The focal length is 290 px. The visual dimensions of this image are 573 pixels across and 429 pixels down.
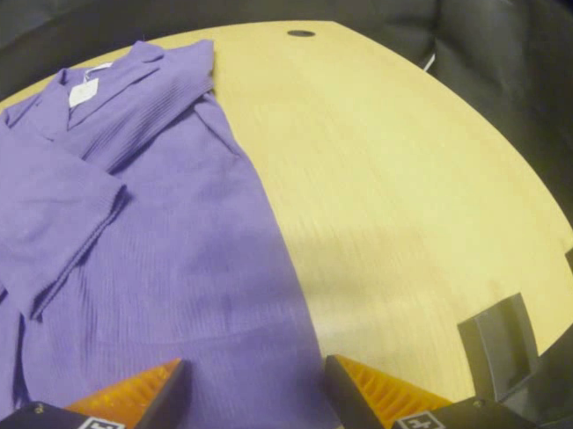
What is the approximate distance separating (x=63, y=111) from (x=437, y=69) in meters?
0.796

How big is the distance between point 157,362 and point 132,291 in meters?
0.049

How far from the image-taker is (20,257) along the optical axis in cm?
13.0

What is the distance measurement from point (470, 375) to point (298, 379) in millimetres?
117

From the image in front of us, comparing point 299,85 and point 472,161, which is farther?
point 299,85

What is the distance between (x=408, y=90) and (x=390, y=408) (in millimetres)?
381

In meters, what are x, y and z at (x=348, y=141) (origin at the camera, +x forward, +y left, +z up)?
(0.237, -0.056, 0.073)

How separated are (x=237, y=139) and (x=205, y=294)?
152mm

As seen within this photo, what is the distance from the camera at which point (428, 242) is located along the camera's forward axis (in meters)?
0.181

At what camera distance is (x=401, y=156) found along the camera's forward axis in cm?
23.2

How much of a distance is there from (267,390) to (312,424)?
3.3cm

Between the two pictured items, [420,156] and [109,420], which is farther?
[420,156]

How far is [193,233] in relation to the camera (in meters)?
0.167

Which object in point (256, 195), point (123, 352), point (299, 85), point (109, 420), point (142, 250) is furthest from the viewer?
point (299, 85)

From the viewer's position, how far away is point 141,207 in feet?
0.573

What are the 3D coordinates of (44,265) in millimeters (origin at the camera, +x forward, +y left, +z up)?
(131, 158, -34)

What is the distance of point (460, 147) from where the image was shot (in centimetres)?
25.2

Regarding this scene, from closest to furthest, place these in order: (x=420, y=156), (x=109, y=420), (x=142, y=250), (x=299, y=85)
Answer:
(x=109, y=420) < (x=142, y=250) < (x=420, y=156) < (x=299, y=85)

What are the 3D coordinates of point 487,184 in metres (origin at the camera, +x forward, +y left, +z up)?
(0.224, -0.197, 0.039)

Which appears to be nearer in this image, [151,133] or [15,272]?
[15,272]

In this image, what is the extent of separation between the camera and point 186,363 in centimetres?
12.0

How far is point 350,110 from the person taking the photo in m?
0.270

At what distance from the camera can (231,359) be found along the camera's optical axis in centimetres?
12.5
